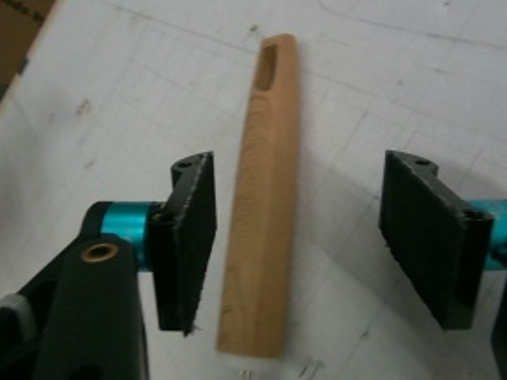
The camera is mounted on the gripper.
> How long is the handle located at (255, 280), measured along its longest visible side? Reply in plain English.
Estimated 12 centimetres.
> What does the handle located at (255, 280) measure across? Reply in plain English.
The handle located at (255, 280): about 2 centimetres.
